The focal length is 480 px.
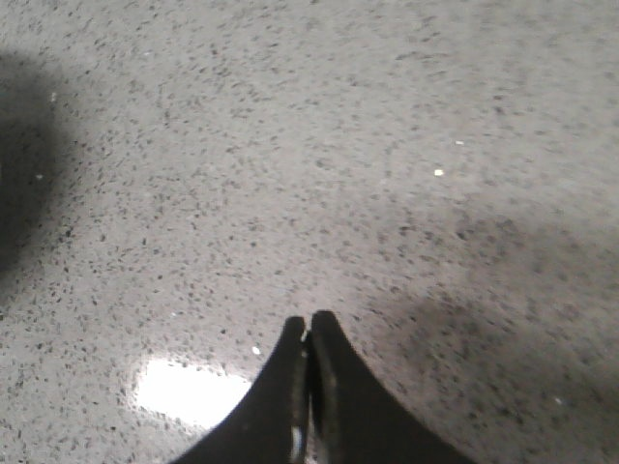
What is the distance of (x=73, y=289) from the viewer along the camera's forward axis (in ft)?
0.691

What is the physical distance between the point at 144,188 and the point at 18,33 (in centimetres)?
11.9

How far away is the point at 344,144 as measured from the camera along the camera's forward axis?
20.4cm

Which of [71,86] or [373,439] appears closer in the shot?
[373,439]

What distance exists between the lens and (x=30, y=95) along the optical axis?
0.240 m

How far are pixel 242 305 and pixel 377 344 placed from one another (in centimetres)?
5.6

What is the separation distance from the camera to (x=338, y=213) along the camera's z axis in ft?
0.647

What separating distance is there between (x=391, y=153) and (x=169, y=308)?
0.113m

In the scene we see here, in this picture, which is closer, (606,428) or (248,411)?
(248,411)

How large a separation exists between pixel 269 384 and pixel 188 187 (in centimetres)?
14.5

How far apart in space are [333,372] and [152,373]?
134 millimetres

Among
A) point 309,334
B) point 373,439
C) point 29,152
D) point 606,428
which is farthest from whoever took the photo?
point 29,152

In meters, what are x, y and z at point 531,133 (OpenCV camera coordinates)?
(0.089, -0.035, 0.190)

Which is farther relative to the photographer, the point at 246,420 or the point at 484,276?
the point at 484,276

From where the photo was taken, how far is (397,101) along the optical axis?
204mm

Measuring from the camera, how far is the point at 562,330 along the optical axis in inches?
6.75

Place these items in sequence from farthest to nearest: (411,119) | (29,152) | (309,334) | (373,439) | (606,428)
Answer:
1. (29,152)
2. (411,119)
3. (606,428)
4. (309,334)
5. (373,439)

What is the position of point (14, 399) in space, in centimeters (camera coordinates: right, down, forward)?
(-12.4, 7.6, 20.3)

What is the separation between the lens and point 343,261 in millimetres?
192

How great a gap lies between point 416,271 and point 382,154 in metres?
0.051

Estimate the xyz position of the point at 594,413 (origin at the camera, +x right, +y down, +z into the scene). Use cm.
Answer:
(9.8, 6.6, 16.4)

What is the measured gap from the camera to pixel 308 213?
200 millimetres

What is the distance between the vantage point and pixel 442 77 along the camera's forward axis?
203 mm
